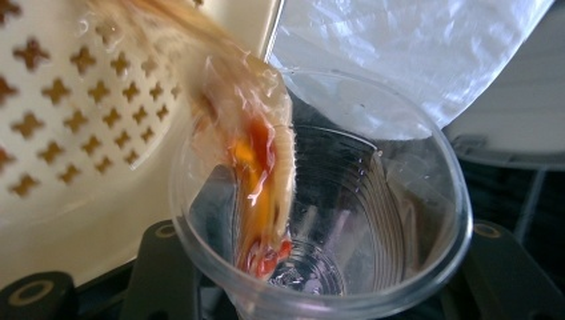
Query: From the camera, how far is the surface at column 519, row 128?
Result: Around 27.3 cm.
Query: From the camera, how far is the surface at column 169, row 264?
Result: Around 6.1 cm.
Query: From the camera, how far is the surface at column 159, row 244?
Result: Around 6.8 cm.
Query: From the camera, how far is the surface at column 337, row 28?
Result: Around 19.9 cm.
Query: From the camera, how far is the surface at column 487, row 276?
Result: Around 5.8 cm.
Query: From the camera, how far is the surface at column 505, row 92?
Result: Around 30.0 cm.
